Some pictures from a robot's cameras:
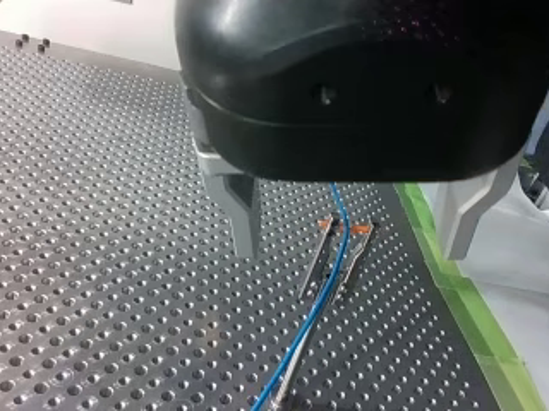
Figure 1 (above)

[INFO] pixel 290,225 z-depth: 23 in.
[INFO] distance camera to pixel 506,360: 19 in.
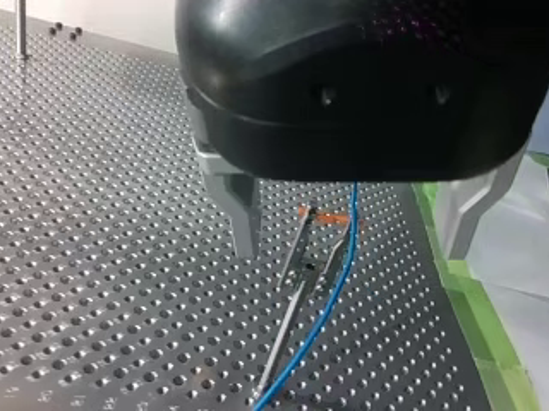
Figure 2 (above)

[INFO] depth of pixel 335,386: 16 in.
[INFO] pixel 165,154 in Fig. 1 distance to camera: 25 in.
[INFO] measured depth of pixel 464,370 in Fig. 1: 18 in.
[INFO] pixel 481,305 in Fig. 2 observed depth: 21 in.
